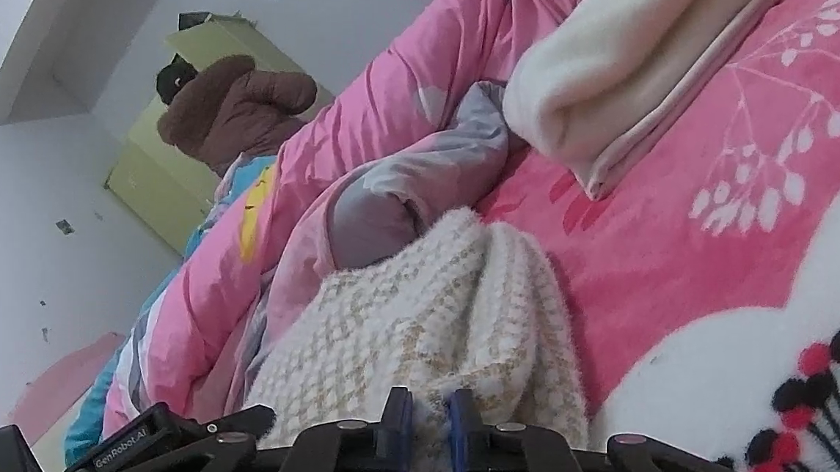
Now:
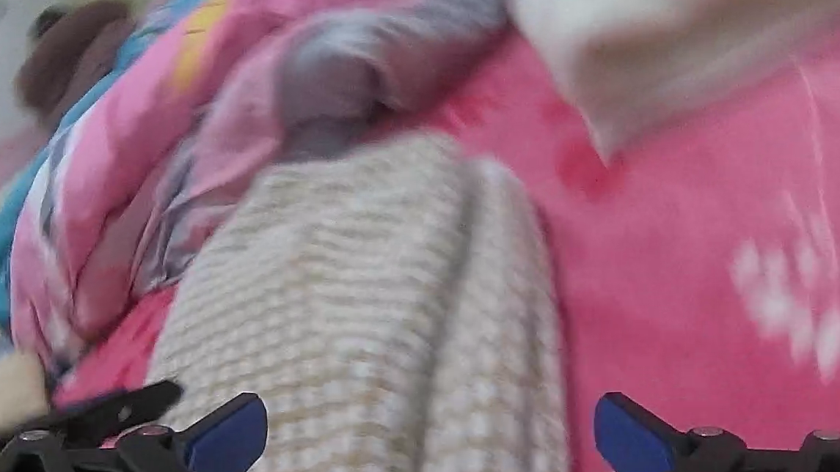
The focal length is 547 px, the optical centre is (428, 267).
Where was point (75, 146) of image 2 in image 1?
[156, 321]
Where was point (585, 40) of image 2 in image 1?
[550, 104]
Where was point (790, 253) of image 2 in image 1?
[731, 175]
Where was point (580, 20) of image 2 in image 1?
[541, 91]
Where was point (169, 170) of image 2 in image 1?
[246, 333]
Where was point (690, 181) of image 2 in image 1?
[656, 176]
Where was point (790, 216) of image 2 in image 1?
[728, 154]
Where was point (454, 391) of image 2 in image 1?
[472, 349]
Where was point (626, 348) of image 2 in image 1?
[620, 298]
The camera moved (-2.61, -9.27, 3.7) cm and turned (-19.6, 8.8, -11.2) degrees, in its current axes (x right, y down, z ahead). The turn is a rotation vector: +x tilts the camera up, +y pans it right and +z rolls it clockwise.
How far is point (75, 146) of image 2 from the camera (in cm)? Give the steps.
In image 1: (156, 321)
Lens distortion: too large to triangulate
Estimated depth ≈ 64.1 cm
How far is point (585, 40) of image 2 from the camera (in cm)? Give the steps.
In image 1: (550, 104)
Lens distortion: too large to triangulate
Estimated depth ≈ 28.8 cm
